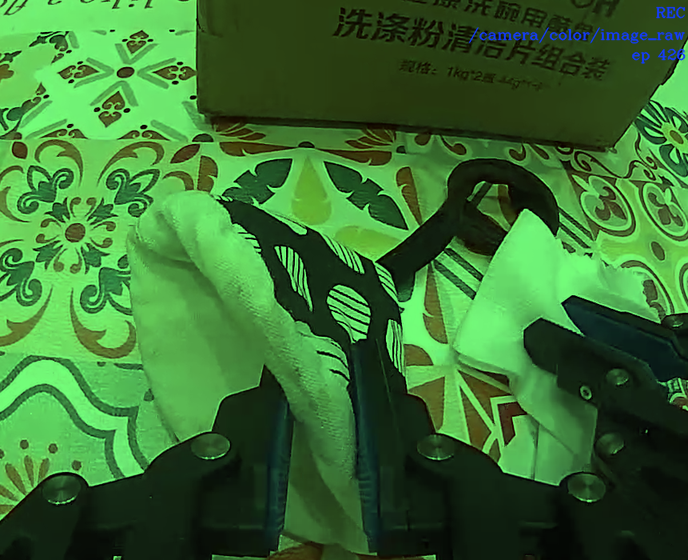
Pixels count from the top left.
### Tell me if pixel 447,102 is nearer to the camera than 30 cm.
yep

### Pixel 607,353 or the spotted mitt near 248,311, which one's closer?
spotted mitt near 248,311

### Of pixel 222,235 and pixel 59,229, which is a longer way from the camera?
pixel 59,229

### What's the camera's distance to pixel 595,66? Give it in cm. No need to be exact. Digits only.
19

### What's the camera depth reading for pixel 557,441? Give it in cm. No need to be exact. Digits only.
16

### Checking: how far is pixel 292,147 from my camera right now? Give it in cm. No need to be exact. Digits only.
21

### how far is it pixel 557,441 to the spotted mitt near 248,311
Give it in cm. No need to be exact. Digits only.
13

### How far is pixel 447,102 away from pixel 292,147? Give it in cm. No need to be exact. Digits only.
7

